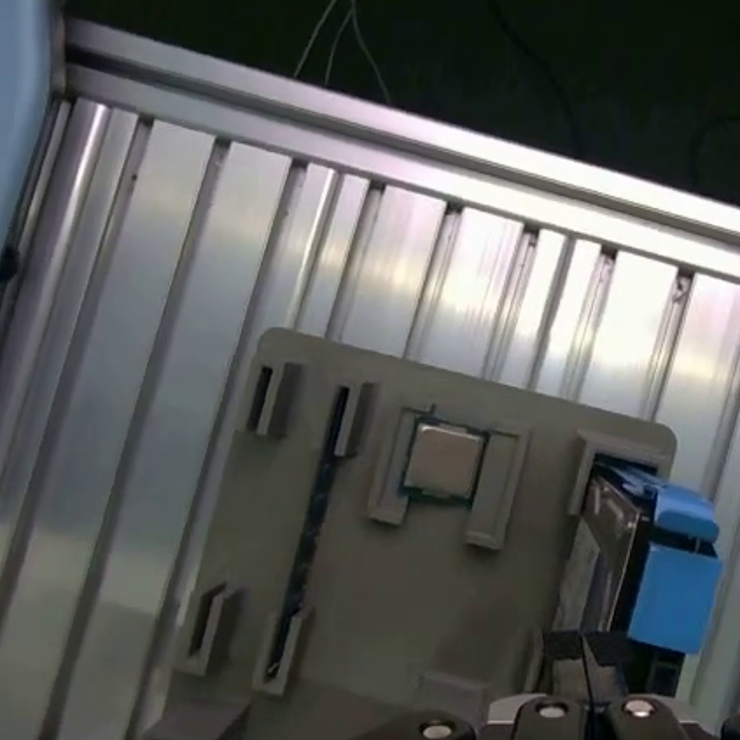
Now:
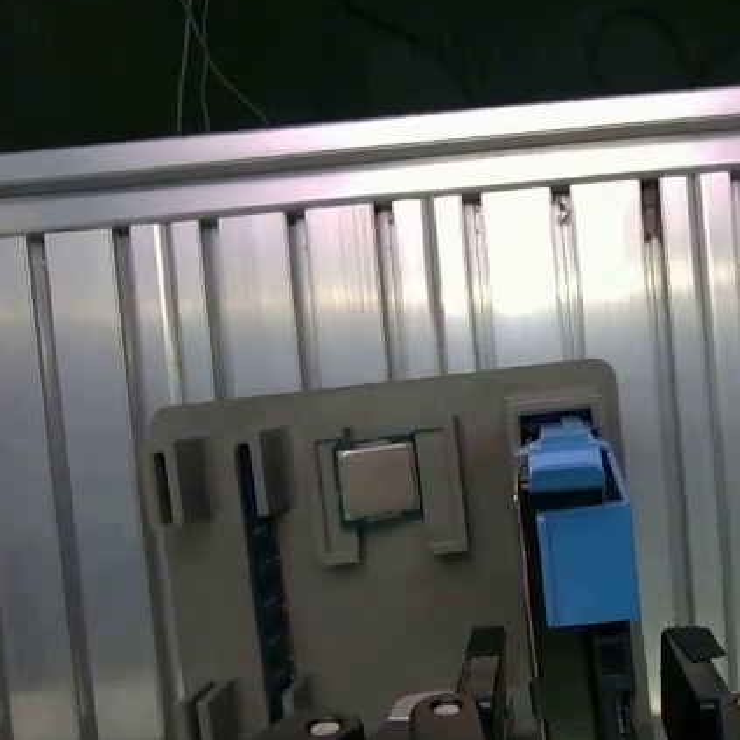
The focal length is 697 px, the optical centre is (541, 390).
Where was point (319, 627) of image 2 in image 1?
[339, 569]
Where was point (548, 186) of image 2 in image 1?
[678, 266]
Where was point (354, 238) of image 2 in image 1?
[497, 247]
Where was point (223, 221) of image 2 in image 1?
[390, 189]
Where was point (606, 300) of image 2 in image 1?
[690, 379]
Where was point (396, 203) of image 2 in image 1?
[544, 231]
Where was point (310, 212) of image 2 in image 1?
[468, 210]
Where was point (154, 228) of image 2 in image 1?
[329, 172]
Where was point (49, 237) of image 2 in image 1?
[236, 145]
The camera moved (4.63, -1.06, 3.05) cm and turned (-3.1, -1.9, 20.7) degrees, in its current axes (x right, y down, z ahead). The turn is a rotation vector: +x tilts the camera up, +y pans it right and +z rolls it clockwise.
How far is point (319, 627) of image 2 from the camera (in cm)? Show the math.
Match in image 1: (339, 569)
Lens distortion: small
Without the rotation = (339, 569) rotated by (3.1, 1.9, -20.7) degrees = (434, 583)
Shift in x = 434 - 319 = 115 px
Pixels from centre = 434 - 541 = -107 px
Depth = (focal length · move right - pixels from centre · move ahead) / shift = (697 · 4.63 - (-107) · 3.05) / 115 = (3227.11 - (-326.35)) / 115 = 3553.46 / 115 = 30.9 cm
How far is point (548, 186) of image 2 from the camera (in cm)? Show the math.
Match in image 1: (678, 266)
Lens distortion: small
Without the rotation = (678, 266) rotated by (3.1, 1.9, -20.7) degrees = (643, 181)
Shift in x = 643 - 548 = 95 px
Pixels from centre = 643 - 541 = 102 px
Depth = (focal length · move right - pixels from centre · move ahead) / shift = (697 · 4.63 - 102 · 3.05) / 95 = (3227.11 - 311.1) / 95 = 2916.01 / 95 = 30.7 cm
